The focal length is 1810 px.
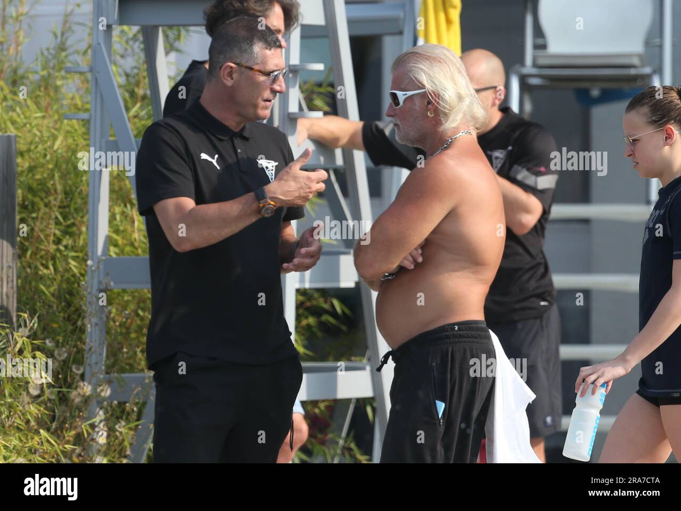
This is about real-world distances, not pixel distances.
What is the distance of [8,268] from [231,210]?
272 centimetres

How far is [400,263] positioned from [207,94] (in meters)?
0.86

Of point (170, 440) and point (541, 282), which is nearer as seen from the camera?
point (170, 440)

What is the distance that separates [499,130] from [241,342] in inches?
98.5

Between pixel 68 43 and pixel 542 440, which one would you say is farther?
pixel 68 43

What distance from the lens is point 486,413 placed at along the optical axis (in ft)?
17.7

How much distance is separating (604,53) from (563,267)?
1758 millimetres

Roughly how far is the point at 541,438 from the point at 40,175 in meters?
3.23

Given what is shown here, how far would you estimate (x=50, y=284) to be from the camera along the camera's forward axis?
8.72 meters

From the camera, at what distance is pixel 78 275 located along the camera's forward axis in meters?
8.63

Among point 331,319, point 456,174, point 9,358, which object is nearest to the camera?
point 456,174

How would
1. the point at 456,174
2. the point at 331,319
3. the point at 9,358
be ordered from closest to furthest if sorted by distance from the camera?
the point at 456,174 → the point at 9,358 → the point at 331,319

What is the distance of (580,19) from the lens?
10.8m

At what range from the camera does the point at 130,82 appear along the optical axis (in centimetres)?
1074

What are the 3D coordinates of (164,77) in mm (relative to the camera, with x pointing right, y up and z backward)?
(-793, 804, -8141)

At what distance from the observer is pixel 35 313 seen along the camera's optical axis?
329 inches

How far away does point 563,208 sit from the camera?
934cm

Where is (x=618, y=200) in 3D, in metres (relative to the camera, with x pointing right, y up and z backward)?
(1.74, 0.34, -11.32)

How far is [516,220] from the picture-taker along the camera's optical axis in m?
7.17

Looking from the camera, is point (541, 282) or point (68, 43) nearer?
point (541, 282)

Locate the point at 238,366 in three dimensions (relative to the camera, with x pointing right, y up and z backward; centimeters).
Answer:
(-30, -33, -538)

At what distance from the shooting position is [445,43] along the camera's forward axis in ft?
26.6

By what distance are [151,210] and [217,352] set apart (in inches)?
18.2
